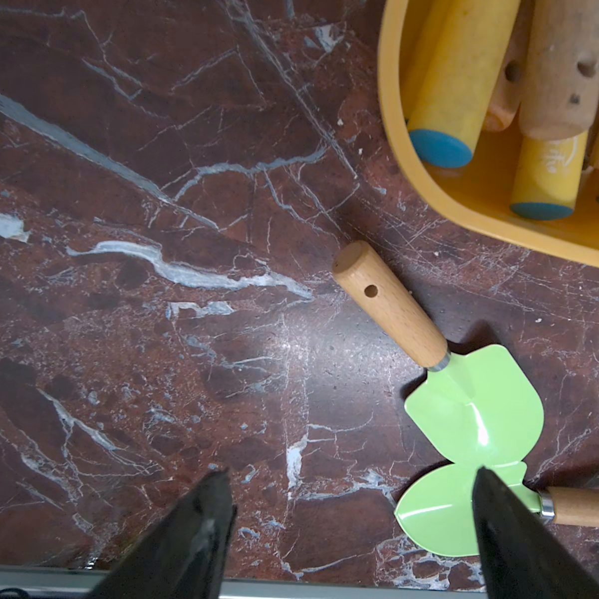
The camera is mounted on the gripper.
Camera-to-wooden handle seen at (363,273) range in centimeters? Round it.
15
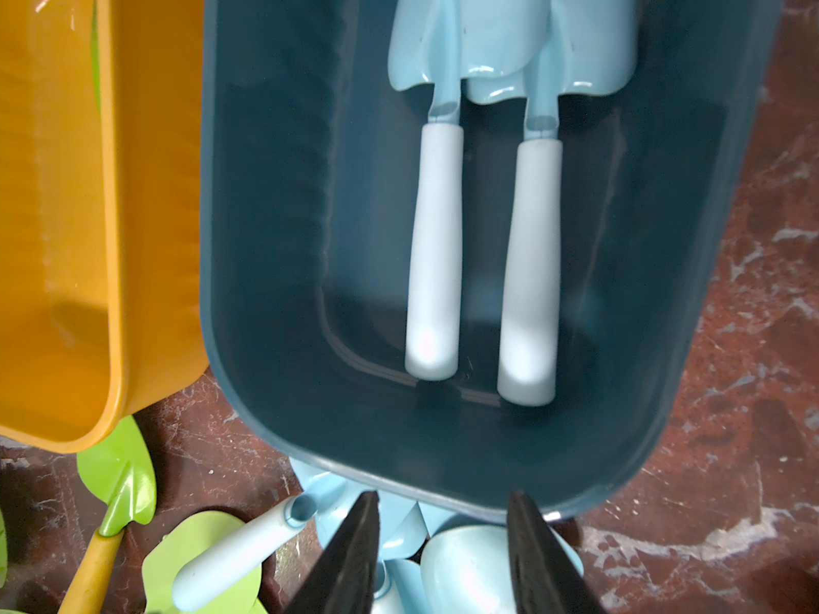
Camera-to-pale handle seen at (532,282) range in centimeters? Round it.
14
